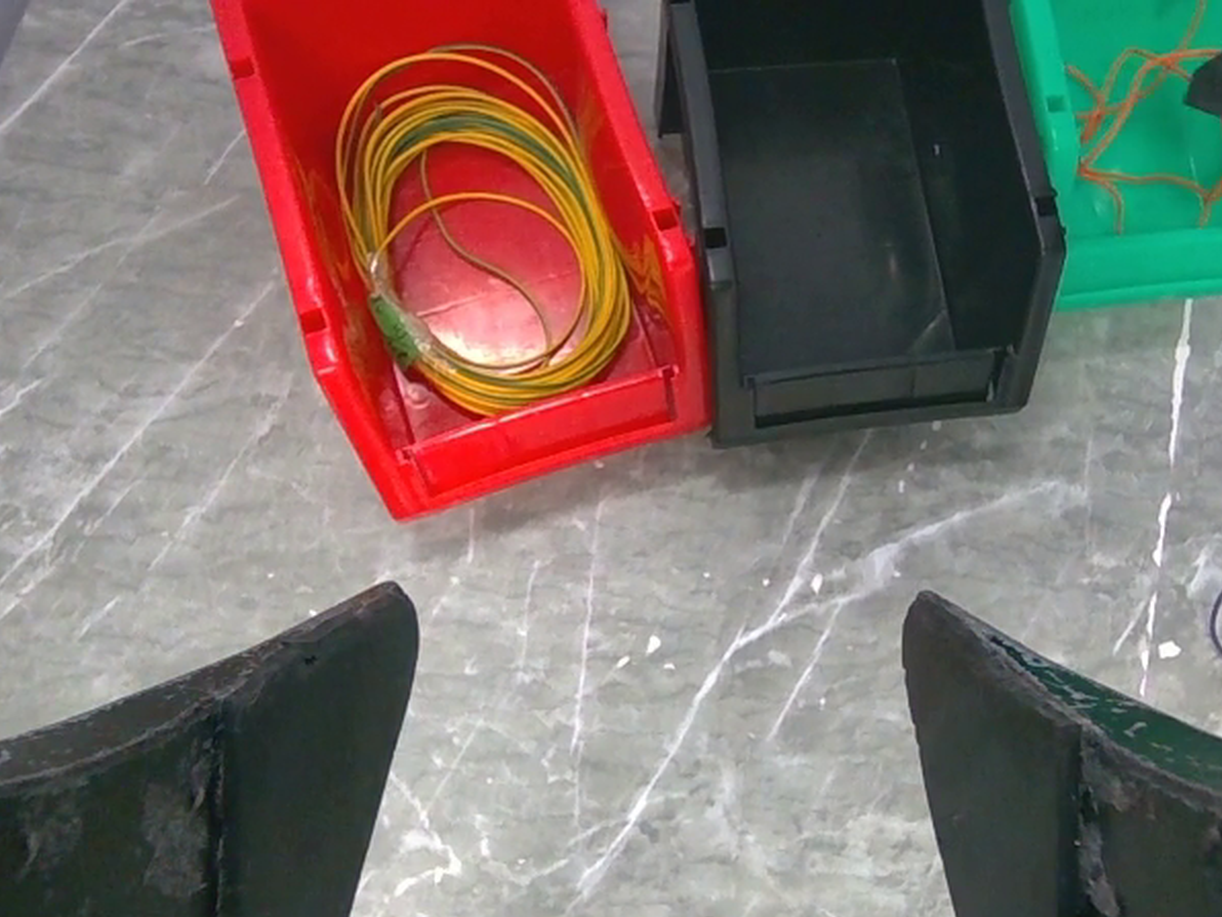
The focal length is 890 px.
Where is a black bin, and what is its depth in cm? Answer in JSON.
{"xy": [878, 230], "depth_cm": 37.0}
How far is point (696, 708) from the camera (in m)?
0.332
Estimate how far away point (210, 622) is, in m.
0.323
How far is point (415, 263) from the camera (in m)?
0.350
